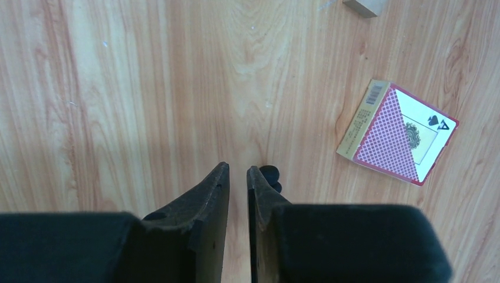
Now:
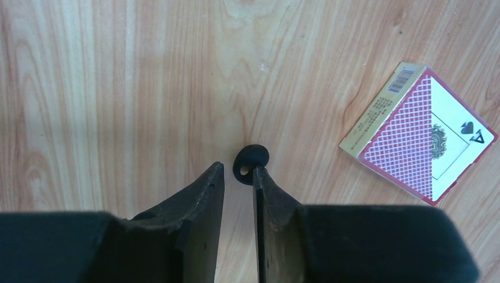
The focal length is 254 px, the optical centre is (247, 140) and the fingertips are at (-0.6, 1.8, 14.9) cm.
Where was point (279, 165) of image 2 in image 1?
[292, 176]
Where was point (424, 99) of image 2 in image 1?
[394, 106]
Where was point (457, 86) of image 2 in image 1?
[419, 89]
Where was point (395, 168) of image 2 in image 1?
[384, 162]
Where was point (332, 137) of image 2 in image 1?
[330, 146]
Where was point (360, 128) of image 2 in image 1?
[350, 136]
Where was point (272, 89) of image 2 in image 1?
[277, 119]
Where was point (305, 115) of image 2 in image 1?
[305, 134]
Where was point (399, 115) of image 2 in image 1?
[377, 122]
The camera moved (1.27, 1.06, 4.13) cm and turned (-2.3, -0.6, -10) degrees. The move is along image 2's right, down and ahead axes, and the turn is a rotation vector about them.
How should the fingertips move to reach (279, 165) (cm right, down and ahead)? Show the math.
Same point in image 1: (292, 176)
Lens distortion: small
Corrected for the turn = (292, 176) rotated by (2.3, 0.6, 10) degrees = (288, 173)
Parallax in x = 288 - 279 = 9 px, too small to triangulate
Depth by eye ≈ 16.8 cm
Right of the camera = (x - centre x) · depth / focal length = (279 - 247) · 16.8 / 254 = 2.1 cm
Down from the camera = (y - centre y) · depth / focal length = (165 - 140) · 16.8 / 254 = 1.7 cm
Offset = (right, down, depth) - fingertips = (2.1, 1.7, 16.8) - (-0.6, 1.8, 14.9) = (2.7, -0.1, 1.9) cm
Between the fingers? maybe
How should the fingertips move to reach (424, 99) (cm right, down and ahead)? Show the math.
Same point in image 1: (394, 106)
Lens distortion: small
Corrected for the turn = (394, 106) rotated by (2.3, 0.6, 10) degrees = (403, 122)
Parallax in y = 122 - 99 = 23 px
Pixels from centre = 122 - 140 = -18 px
Depth = (focal length · move down - pixels from centre · move ahead) / parallax = (254 · 1.06 - (-18) · 4.13) / 23 = (269.24 - (-74.34)) / 23 = 343.58 / 23 = 14.9 cm
Right of the camera = (x - centre x) · depth / focal length = (424 - 247) · 14.9 / 254 = 10.4 cm
Down from the camera = (y - centre y) · depth / focal length = (99 - 140) · 14.9 / 254 = -2.4 cm
Offset = (right, down, depth) - fingertips = (10.4, -2.4, 14.9) - (-0.6, 1.8, 14.9) = (11.0, -4.2, 0.0) cm
Between the fingers? no
